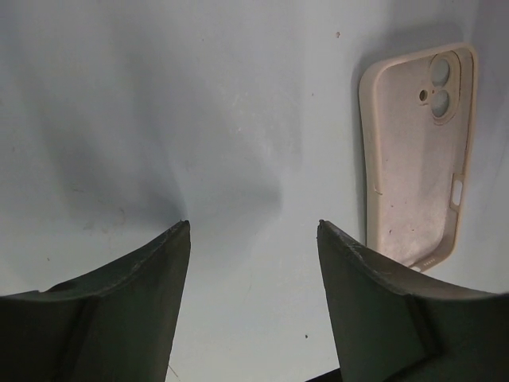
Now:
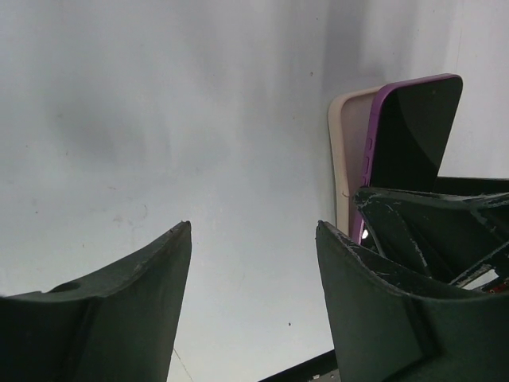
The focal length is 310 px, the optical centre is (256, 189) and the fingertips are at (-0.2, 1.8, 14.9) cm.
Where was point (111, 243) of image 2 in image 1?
[83, 254]
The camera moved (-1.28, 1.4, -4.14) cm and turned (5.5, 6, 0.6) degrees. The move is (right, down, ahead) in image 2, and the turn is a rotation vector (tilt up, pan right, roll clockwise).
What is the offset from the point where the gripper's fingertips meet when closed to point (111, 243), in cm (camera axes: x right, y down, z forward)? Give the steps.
Same point in image 1: (83, 254)
Lens distortion: small
Corrected for the turn = (83, 254) rotated by (-5.5, -6, -0.6) degrees = (33, 294)
Parallax in x = 33 - 111 = -78 px
Pixels from centre = 33 - 256 = -223 px
Depth = (focal length * move right - pixels from centre * move ahead) / parallax = (310 * (-1.28) - (-223) * (-4.14)) / (-78) = (-396.8 - 923.22) / (-78) = -1320.02 / (-78) = 16.9 cm
Right of the camera = (x - centre x) * depth / focal length = (111 - 256) * 16.9 / 310 = -7.9 cm
Down from the camera = (y - centre y) * depth / focal length = (243 - 189) * 16.9 / 310 = 2.9 cm
Offset = (right, down, depth) - fingertips = (-7.9, 2.9, 16.9) - (-0.2, 1.8, 14.9) = (-7.7, 1.1, 2.0) cm
Between the fingers? no
